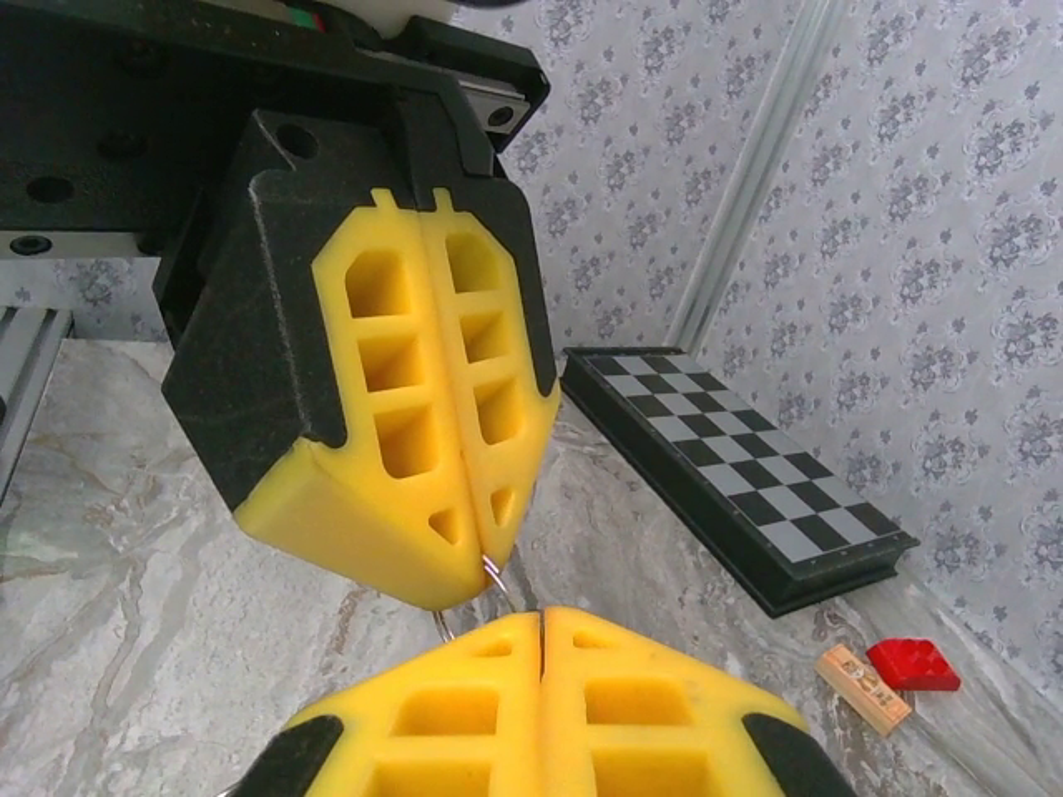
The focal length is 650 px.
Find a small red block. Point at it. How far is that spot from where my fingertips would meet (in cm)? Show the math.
Where the fingertips would meet: pixel (541, 644), depth ≈ 9.3 cm
Small red block: pixel (914, 664), depth ≈ 47.6 cm
Ahead = object depth − fingertip depth = 47.6 − 9.3 = 38.3 cm
Right of the fingertips ≈ 28.1 cm
Down from the fingertips ≈ 16.2 cm
Total distance = √(ahead² + right² + down²) = √(38.3² + 28.1² + 16.2²) = 50.2 cm
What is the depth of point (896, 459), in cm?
65.6
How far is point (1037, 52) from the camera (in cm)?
55.3
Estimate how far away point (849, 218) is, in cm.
70.9
